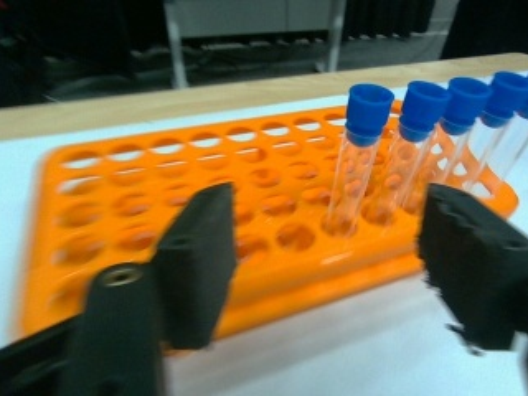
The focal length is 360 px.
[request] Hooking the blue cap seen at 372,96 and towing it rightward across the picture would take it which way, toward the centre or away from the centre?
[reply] away from the centre
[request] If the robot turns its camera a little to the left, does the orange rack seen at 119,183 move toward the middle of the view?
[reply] yes
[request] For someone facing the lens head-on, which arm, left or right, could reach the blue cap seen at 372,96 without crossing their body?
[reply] left
